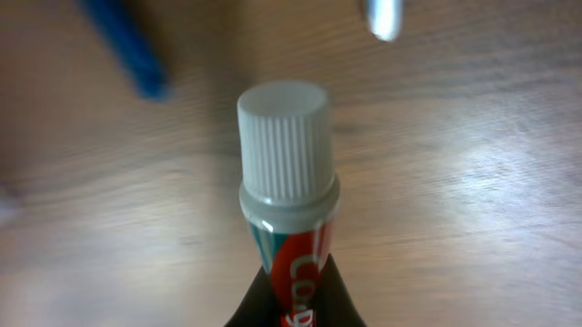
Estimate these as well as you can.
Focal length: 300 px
Question: I'm checking: the point at (25, 52) further than 80 mm from the camera?
Answer: Yes

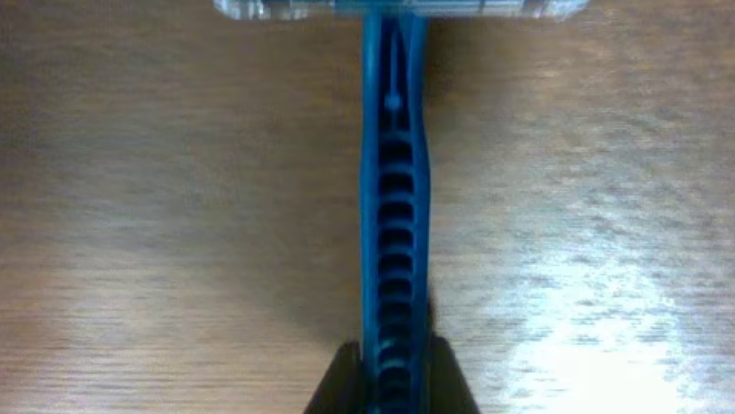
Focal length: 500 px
Question: I'm checking: the point at (88, 334) further than 70 mm from the camera?
Answer: Yes

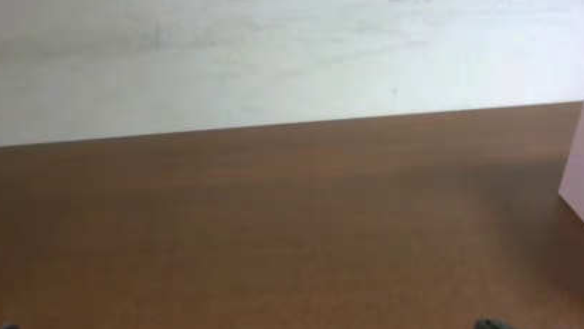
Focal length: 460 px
Question: I'm checking: the point at (459, 308) further than 400 mm from the camera?
Answer: No

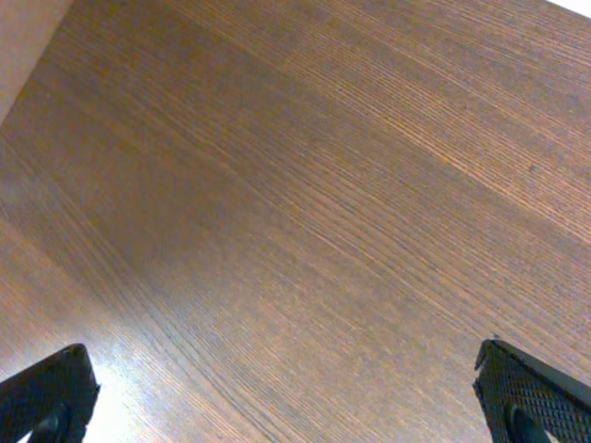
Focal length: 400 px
Question: I'm checking: the point at (409, 277) further than 200 mm from the camera?
Answer: Yes

